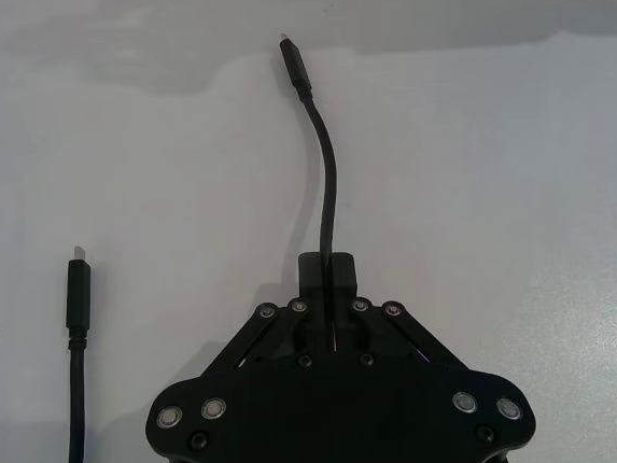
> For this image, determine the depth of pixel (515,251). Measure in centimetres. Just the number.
20.2
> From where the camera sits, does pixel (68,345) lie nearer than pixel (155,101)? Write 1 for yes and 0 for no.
1
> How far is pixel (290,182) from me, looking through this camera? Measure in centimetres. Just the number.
22.4
